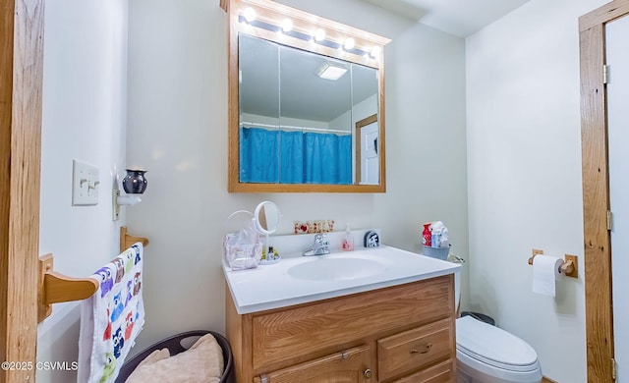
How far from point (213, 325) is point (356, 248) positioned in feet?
2.85

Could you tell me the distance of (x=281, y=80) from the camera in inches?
57.0

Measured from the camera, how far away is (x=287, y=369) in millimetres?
875

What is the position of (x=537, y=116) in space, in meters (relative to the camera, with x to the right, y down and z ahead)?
(1.40, -0.47, 1.66)

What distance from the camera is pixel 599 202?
138 centimetres

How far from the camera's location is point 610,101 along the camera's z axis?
4.42ft

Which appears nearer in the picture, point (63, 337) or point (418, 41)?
point (63, 337)

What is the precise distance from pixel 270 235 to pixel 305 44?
3.54 ft

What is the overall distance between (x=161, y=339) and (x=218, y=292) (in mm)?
299

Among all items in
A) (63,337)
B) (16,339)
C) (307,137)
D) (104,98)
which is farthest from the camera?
(307,137)

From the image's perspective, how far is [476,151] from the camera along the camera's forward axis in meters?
2.03

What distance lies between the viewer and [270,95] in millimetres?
1421

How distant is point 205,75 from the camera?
133cm

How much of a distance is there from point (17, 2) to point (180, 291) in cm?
115

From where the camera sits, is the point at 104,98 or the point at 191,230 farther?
the point at 191,230

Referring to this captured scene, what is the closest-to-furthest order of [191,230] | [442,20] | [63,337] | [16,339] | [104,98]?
[16,339] < [63,337] < [104,98] < [191,230] < [442,20]

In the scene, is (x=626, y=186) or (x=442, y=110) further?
(x=442, y=110)

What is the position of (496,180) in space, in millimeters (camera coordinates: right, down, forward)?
(1294, -80, 1880)

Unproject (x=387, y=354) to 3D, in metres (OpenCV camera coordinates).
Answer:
(0.28, 0.63, 1.03)

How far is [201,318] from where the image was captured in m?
1.28

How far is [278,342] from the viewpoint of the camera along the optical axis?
86 centimetres

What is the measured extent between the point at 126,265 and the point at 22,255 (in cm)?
39

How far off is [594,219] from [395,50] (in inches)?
59.1
